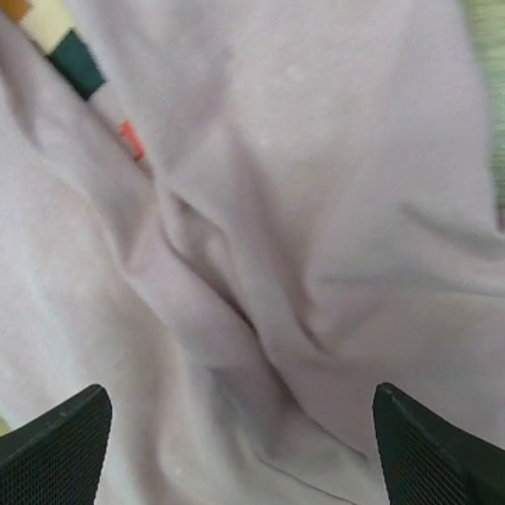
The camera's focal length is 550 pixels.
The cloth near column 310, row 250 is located 5.5 cm from the end effector's fingertips.
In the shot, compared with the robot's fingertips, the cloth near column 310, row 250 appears higher.
